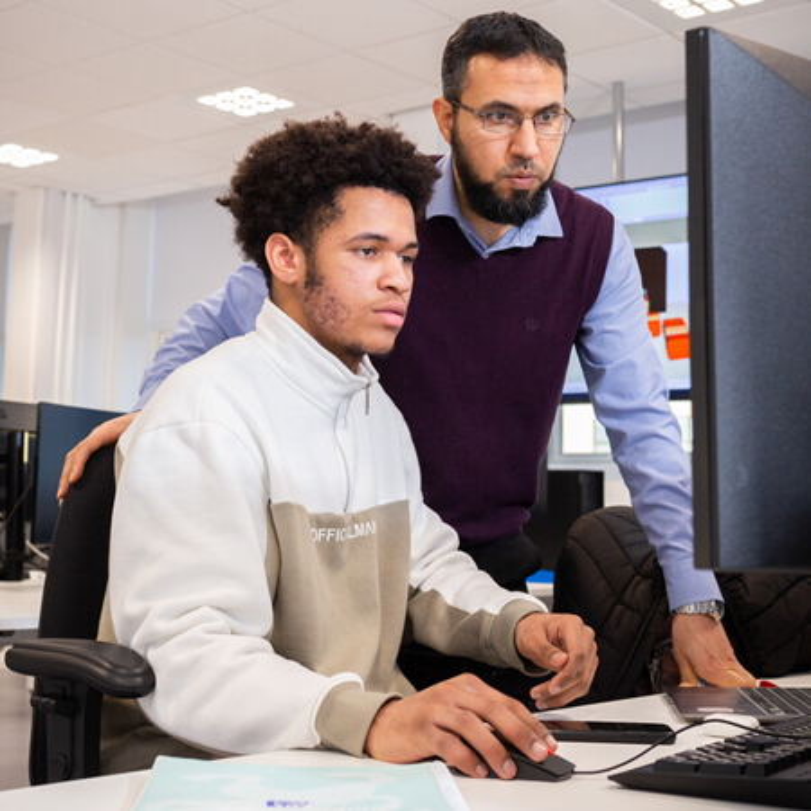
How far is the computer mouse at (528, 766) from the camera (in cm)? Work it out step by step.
Edges: (495, 737), (574, 767)
Real size ≈ 6.6 cm
Size in the image = sqrt((574 - 495)^2 + (767 - 737)^2) = 85 px
Focal length ≈ 1120 px
Distance from the camera = focal length * real size / size in the image = 1120 * 6.6 / 85 = 87.0 cm
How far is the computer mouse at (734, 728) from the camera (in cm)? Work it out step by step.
Edges: (701, 726), (760, 726)
Real size ≈ 5.7 cm
Size in the image = 760 - 701 = 59 px
Distance from the camera = focal length * real size / size in the image = 1120 * 5.7 / 59 = 108.2 cm
